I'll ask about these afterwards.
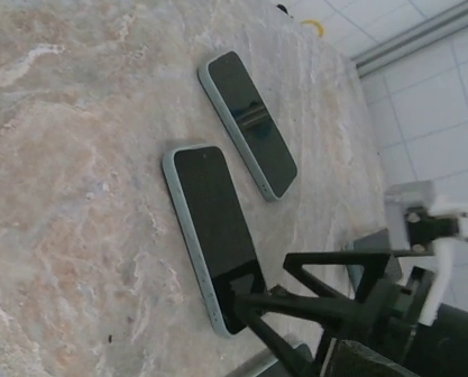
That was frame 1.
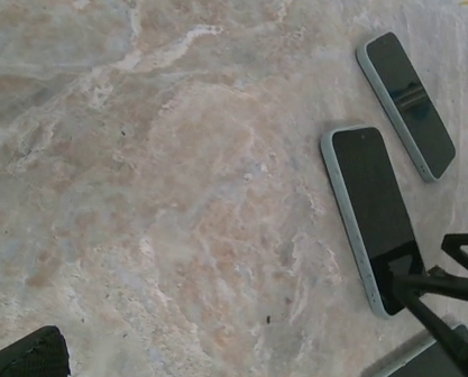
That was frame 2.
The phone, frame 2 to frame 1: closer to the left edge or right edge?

left edge

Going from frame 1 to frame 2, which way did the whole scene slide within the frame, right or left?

right

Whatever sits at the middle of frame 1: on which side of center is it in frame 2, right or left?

right

